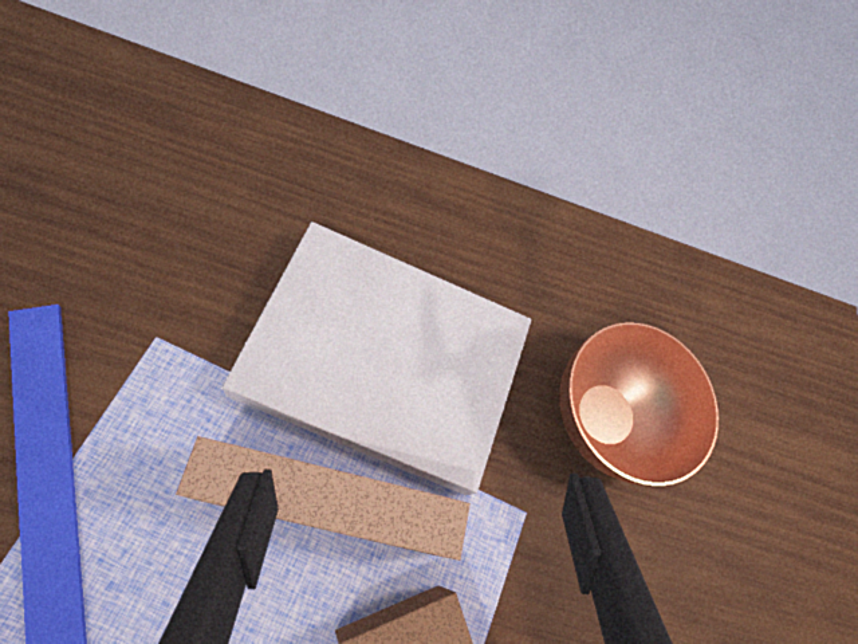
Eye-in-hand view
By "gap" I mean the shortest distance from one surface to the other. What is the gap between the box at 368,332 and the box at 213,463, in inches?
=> 0.6
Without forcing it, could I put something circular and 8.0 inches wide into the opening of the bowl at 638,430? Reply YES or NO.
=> NO.
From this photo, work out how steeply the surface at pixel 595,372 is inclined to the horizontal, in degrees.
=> 37
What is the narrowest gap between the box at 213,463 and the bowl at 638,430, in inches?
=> 4.5
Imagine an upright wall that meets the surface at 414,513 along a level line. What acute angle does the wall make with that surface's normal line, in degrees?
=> 0
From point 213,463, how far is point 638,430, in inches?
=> 15.0
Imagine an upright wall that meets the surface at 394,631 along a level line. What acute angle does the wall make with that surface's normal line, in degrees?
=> 0
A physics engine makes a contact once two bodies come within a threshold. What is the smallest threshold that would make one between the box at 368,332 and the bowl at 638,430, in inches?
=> 1.6
